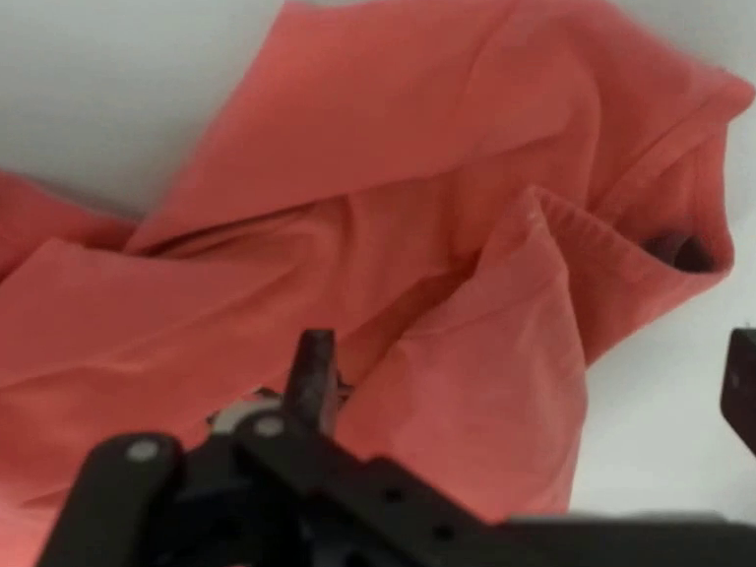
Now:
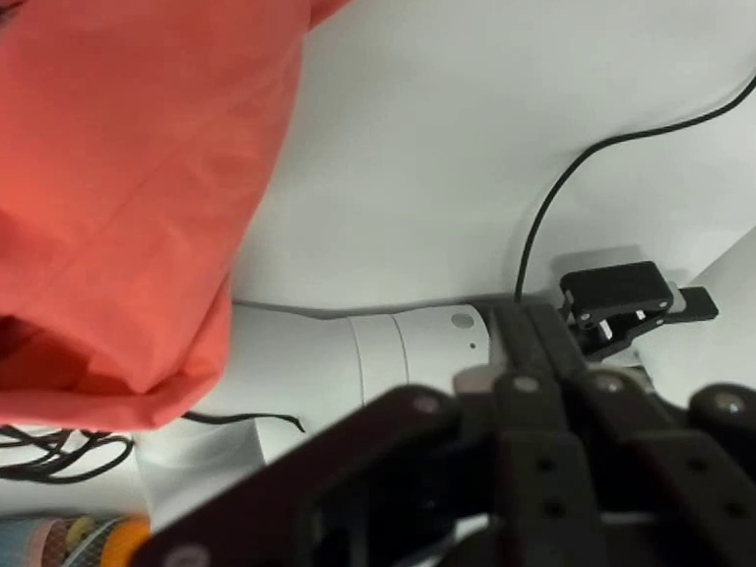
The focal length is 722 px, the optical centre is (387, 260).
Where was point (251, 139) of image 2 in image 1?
[544, 506]
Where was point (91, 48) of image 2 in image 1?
[400, 461]
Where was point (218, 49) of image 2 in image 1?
[512, 443]
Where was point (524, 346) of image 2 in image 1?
on the gripper
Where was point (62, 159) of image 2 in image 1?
hidden
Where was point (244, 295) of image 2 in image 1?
out of view
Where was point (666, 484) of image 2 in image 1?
on the gripper
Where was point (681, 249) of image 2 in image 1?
out of view
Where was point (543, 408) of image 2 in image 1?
on the gripper
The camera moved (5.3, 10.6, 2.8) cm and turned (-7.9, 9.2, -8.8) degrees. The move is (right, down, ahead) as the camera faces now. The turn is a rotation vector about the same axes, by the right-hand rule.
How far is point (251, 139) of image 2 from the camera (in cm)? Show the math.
In image 1: (544, 506)
Lens distortion: small
Without the rotation = (544, 506) rotated by (7.9, -9.2, 8.8) degrees = (393, 407)
Shift in y = 407 - 139 = 268 px
Pixels from centre = 407 - 260 = 147 px
Depth = (focal length * move down - pixels from centre * move ahead) / shift = (722 * 10.6 - 147 * 2.8) / 268 = (7653.2 - 411.6) / 268 = 7241.6 / 268 = 27.0 cm
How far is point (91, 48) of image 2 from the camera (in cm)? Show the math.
In image 1: (400, 461)
Lens distortion: small
Without the rotation = (400, 461) rotated by (7.9, -9.2, 8.8) degrees = (262, 350)
Shift in y = 350 - 48 = 302 px
Pixels from centre = 350 - 260 = 90 px
Depth = (focal length * move down - pixels from centre * move ahead) / shift = (722 * 10.6 - 90 * 2.8) / 302 = (7653.2 - 252) / 302 = 7401.2 / 302 = 24.5 cm
